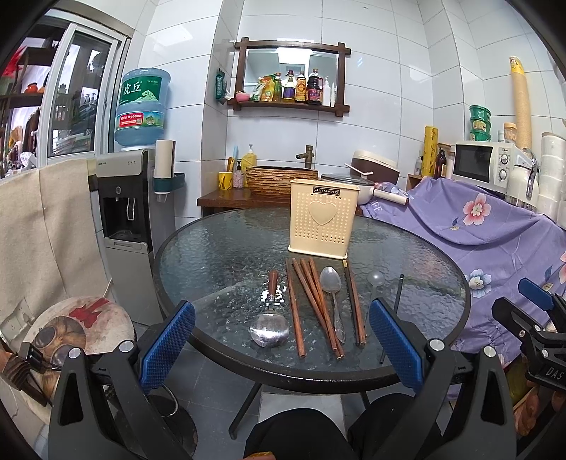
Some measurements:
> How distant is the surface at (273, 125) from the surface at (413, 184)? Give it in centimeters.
104
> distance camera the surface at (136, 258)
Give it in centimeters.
86
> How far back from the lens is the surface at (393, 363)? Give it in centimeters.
7
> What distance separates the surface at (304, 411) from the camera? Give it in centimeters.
31
